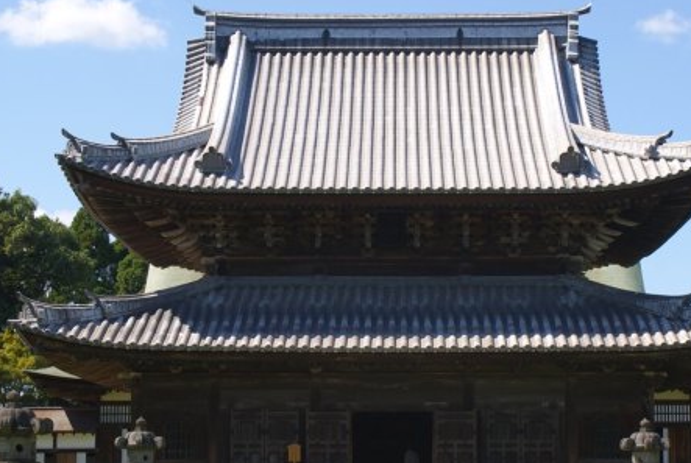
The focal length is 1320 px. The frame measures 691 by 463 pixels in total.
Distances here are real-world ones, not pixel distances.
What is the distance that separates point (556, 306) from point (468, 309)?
234 cm

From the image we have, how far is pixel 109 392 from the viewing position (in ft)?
148

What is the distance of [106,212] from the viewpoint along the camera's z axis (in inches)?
1459

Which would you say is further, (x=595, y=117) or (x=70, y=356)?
(x=595, y=117)

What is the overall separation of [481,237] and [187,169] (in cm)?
824

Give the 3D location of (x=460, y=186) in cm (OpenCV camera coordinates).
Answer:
(309, -121, 3532)

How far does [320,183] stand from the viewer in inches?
1427

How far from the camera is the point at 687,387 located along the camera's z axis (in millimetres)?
44763

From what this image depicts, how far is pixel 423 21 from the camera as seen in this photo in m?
44.5

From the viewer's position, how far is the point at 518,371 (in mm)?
34793

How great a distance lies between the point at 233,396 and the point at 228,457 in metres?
1.60

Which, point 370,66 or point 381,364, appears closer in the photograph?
point 381,364

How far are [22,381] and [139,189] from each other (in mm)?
44240

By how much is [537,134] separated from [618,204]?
4.78 m

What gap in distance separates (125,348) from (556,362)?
11.0m

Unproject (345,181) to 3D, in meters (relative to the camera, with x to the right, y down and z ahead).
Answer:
(0.00, -1.37, 36.29)

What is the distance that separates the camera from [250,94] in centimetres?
4222

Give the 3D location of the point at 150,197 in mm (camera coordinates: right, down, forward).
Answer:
(-5092, -894, 34857)

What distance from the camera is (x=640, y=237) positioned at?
38.9 metres

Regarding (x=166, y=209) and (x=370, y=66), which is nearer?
(x=166, y=209)

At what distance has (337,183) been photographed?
119 ft
